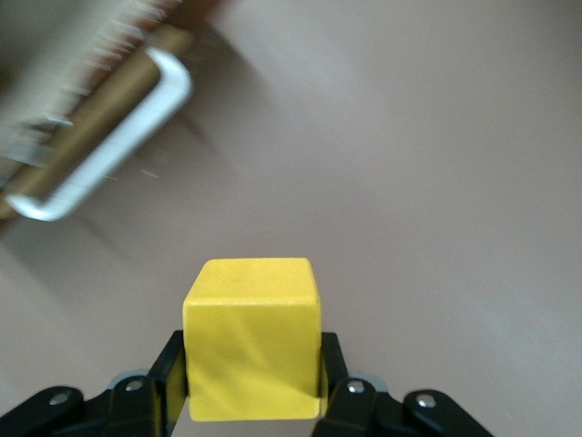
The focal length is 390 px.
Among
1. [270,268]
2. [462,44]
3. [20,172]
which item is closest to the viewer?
[270,268]

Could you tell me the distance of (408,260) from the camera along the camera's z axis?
44.7 cm

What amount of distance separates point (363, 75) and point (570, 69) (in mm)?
225

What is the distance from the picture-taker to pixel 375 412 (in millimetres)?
110

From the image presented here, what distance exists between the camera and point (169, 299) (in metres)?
0.456

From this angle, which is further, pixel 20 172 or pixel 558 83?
pixel 558 83

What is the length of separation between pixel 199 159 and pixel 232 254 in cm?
11.5

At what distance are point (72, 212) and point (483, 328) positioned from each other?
0.502 meters

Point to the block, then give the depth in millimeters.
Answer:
(252, 338), 141 millimeters

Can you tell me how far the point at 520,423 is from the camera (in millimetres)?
468

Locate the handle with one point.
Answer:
[112, 147]

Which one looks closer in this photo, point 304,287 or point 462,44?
point 304,287

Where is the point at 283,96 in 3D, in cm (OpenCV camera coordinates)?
(-0.9, -13.7, 42.8)

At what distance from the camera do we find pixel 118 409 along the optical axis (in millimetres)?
105

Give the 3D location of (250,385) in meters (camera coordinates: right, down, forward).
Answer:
(-0.015, 0.062, 0.143)

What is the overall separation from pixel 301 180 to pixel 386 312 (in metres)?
0.183

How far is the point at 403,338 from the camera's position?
458 millimetres

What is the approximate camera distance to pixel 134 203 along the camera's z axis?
0.443m

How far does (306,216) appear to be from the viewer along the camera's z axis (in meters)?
0.443
